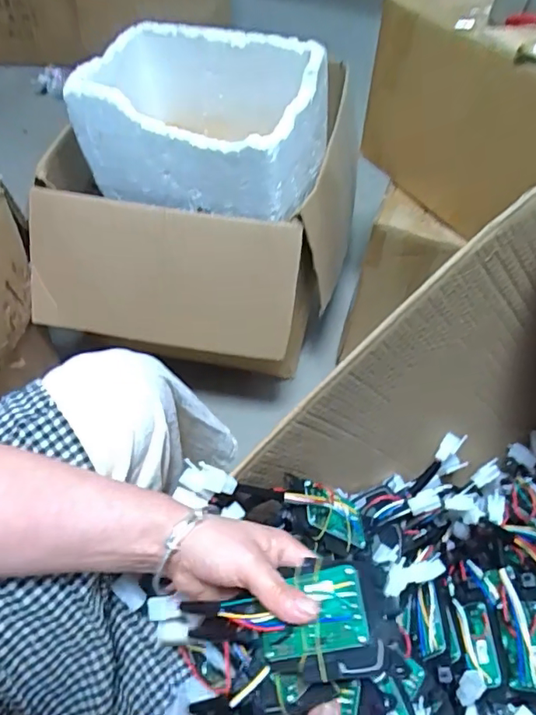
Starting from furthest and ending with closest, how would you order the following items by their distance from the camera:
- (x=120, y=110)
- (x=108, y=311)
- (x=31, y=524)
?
(x=108, y=311) → (x=120, y=110) → (x=31, y=524)

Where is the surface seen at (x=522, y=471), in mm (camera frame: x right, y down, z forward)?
(270, 121, 578)

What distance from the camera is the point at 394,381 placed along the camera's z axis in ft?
1.644

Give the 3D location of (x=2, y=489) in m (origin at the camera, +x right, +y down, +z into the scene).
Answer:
(-0.177, 0.088, 0.362)

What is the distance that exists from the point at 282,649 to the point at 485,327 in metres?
0.317

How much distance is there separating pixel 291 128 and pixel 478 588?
60.6 cm

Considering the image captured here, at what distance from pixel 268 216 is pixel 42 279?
0.379 m

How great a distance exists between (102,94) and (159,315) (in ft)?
1.068

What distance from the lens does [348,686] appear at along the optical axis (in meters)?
0.387

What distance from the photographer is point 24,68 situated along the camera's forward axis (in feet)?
5.935

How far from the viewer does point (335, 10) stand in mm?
2259

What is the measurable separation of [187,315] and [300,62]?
0.410 meters

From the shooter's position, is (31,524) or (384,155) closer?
(31,524)

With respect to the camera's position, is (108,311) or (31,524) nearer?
(31,524)

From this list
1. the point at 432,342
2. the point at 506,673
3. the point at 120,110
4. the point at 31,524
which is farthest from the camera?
the point at 120,110

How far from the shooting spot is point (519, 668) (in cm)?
52.7

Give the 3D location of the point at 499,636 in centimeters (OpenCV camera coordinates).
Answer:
(23.5, 28.3, 55.2)

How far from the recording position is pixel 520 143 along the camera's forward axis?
70.1 centimetres

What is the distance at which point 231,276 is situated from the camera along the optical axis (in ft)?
2.719

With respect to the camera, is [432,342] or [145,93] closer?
[432,342]

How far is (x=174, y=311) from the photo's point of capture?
0.868m

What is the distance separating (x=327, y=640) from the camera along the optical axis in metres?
0.354

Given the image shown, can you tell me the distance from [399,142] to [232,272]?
33.5 cm
